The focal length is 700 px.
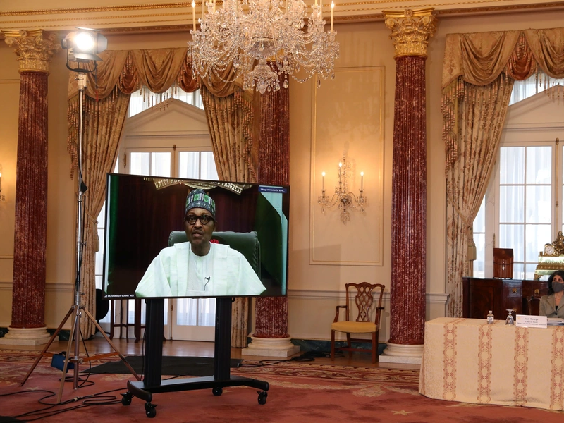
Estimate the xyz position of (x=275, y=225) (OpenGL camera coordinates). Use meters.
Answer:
(-0.06, -0.13, -6.75)

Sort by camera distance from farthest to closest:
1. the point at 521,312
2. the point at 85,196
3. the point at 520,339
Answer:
the point at 85,196 → the point at 521,312 → the point at 520,339

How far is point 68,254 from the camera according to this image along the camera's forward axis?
10.4m

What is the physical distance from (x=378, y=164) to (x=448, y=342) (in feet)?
11.5

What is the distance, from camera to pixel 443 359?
635cm

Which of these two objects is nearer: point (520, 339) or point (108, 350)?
point (520, 339)

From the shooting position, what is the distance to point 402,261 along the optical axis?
876cm

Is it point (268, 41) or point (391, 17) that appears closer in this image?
point (268, 41)

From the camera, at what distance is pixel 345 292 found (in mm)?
9363

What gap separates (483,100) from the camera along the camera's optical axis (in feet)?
29.6

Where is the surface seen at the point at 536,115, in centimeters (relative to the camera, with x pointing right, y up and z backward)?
(331, 125, -910)

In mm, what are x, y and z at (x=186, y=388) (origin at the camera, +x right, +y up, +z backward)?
(-831, -1544, -6146)

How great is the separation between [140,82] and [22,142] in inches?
73.1

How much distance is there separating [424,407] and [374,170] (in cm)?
400

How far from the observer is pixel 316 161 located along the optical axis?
9.54 m

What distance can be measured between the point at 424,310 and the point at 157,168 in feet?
14.4

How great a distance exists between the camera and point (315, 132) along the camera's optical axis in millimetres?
9557

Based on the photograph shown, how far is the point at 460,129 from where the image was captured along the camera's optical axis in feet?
29.8

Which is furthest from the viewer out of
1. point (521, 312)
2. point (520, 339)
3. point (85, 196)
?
point (85, 196)

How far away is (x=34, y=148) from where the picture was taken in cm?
999

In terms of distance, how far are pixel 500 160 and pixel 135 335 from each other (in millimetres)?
5663

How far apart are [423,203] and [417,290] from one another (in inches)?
43.0

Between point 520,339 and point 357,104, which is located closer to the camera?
point 520,339
